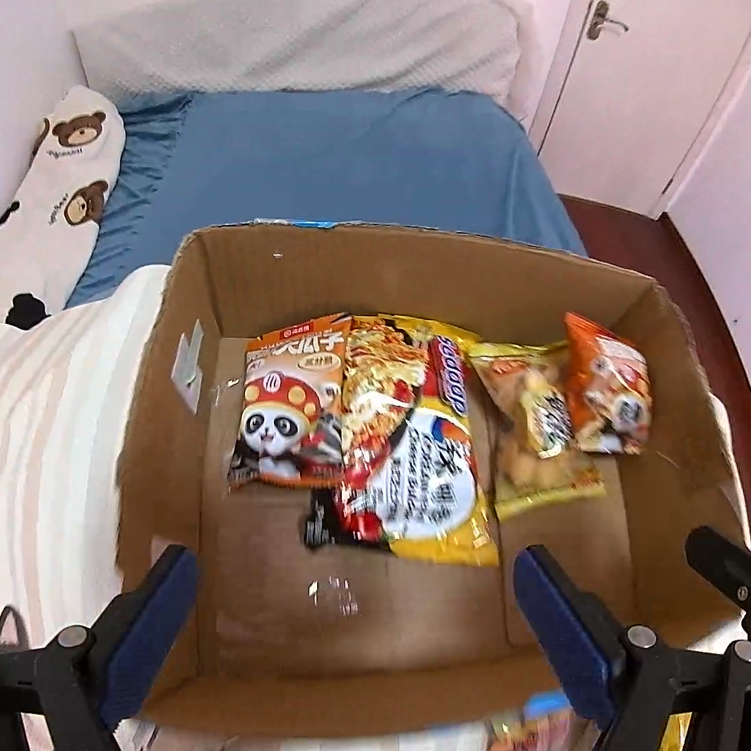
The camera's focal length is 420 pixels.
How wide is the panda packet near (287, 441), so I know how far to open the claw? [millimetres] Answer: 60 mm
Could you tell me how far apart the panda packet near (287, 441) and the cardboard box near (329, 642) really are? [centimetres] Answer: 12.7 cm
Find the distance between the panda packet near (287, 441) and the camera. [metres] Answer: 0.247 m
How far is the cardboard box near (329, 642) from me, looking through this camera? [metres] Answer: 0.234 m
